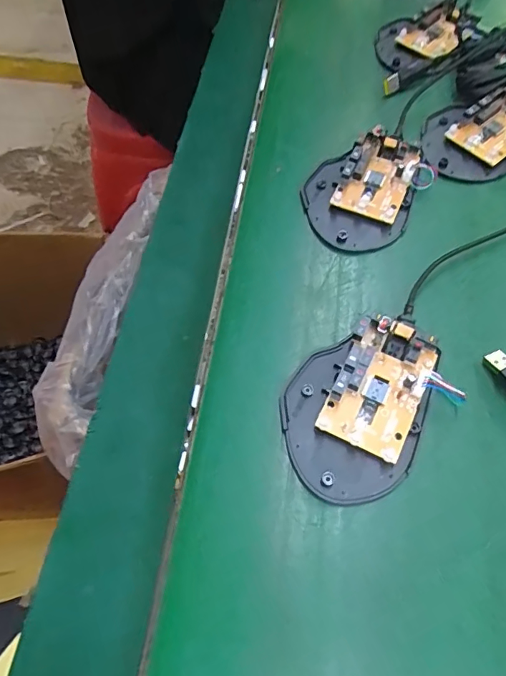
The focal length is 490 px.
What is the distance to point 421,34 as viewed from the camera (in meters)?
0.42

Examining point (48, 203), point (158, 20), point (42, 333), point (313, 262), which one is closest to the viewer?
point (313, 262)

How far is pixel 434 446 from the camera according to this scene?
248mm

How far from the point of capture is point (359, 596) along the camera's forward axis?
0.22 meters

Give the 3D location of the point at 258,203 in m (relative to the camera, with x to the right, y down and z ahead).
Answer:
(0.004, -0.091, 0.335)

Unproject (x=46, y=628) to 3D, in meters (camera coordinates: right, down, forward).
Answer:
(-0.087, 0.123, 0.204)

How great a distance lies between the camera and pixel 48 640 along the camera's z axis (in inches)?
7.99

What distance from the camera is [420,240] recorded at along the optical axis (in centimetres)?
31.6

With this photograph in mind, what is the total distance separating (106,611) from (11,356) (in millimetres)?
985

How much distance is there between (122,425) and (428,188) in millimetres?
253

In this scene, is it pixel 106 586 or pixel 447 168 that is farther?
pixel 447 168

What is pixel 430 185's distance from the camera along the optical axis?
13.18 inches

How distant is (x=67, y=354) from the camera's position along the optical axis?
1.680 feet

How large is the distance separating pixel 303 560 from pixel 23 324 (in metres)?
0.97

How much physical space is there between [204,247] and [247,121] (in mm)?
129

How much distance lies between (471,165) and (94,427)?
1.023 ft

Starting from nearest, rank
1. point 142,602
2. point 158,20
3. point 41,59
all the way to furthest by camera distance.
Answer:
1. point 142,602
2. point 158,20
3. point 41,59

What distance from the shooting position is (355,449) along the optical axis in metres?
0.24

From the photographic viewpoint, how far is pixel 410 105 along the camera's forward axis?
0.37m

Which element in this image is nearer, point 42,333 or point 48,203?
point 42,333

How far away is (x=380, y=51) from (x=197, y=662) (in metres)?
0.46

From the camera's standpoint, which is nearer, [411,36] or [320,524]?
[320,524]

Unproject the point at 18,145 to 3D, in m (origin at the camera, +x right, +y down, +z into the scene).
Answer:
(-0.697, -0.572, 1.489)
